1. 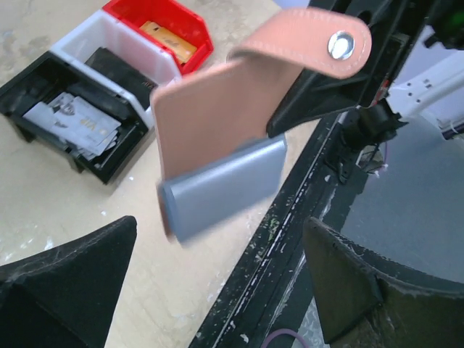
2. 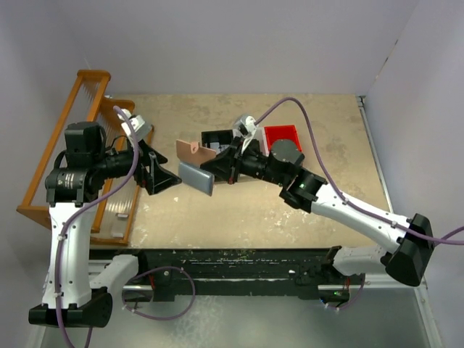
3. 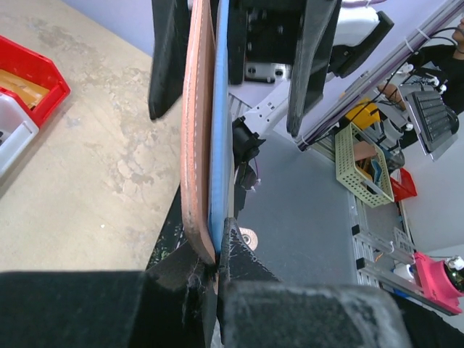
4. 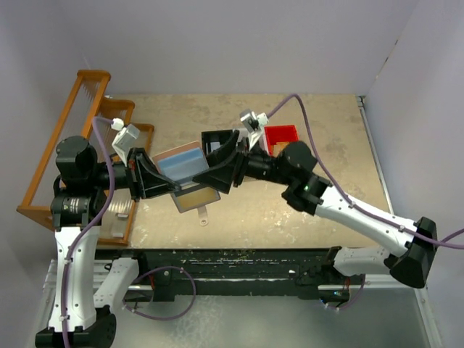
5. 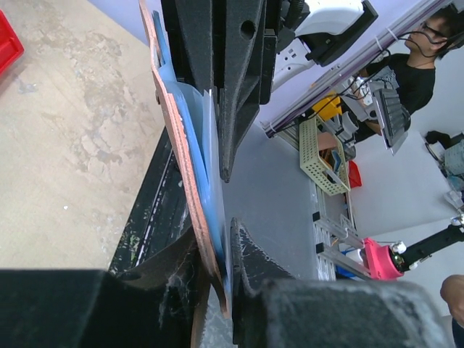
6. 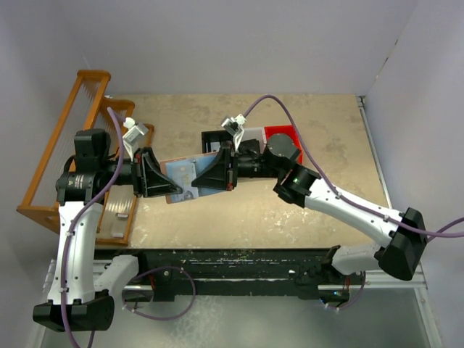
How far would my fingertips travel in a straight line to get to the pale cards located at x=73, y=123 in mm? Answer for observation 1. About 412mm.
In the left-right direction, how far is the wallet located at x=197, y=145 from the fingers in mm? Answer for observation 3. Left 4mm.
